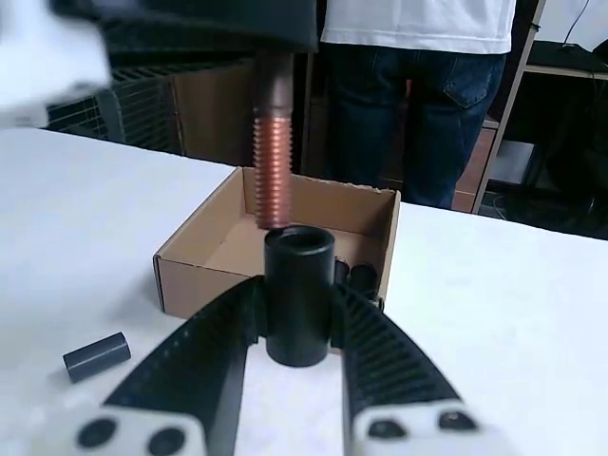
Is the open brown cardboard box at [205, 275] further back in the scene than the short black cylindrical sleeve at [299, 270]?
yes

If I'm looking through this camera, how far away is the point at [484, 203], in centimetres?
It's 197.6 cm away.

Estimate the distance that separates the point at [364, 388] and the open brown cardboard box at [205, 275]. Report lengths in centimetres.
Around 21.0 cm.

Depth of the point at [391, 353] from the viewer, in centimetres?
I'd say 9.7 cm.

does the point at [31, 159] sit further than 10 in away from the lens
yes

